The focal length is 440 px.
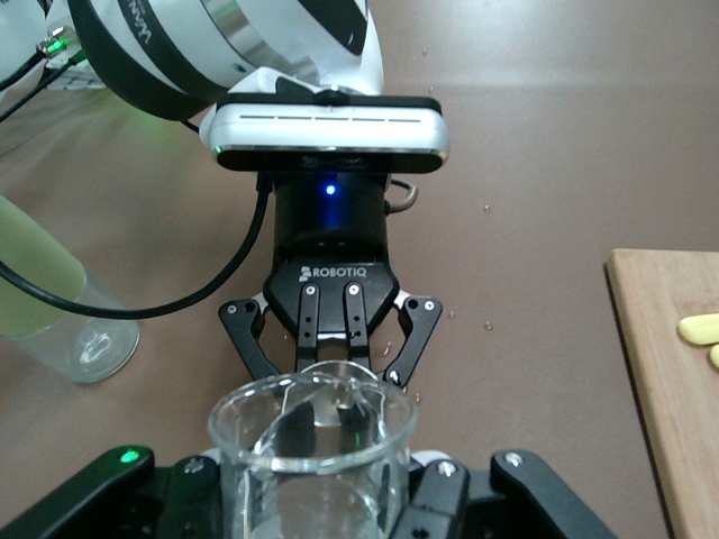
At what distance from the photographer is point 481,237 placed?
420mm

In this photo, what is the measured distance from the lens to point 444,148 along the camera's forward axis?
200 mm

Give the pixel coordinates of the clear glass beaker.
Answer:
[309, 449]

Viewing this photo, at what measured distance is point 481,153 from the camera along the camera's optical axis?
1.617ft

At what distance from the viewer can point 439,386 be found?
0.34 meters

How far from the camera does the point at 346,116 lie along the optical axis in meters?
0.19

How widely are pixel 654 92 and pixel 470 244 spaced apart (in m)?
0.34

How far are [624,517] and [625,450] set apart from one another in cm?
4.2

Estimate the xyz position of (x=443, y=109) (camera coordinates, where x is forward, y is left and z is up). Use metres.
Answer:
(0.551, -0.103, 0.206)

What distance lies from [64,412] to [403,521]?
1.239ft

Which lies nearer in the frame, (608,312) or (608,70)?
(608,312)

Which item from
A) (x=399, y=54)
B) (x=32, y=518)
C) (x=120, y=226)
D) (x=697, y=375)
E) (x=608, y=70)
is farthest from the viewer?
(x=399, y=54)

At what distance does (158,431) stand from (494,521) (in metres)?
0.32

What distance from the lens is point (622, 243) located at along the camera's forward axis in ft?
1.30

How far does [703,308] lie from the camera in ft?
1.08

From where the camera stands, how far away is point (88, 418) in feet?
1.15

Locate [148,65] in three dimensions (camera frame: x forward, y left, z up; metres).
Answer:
(0.214, 0.106, 0.102)
